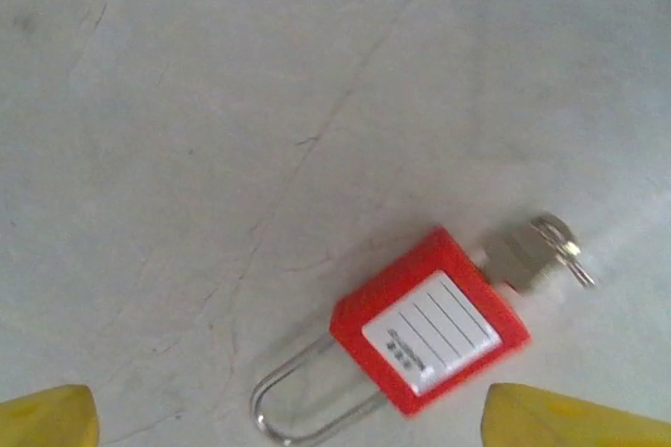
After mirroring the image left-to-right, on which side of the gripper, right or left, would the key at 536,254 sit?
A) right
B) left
B)
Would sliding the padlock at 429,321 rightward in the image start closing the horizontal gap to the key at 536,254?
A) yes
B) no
A)
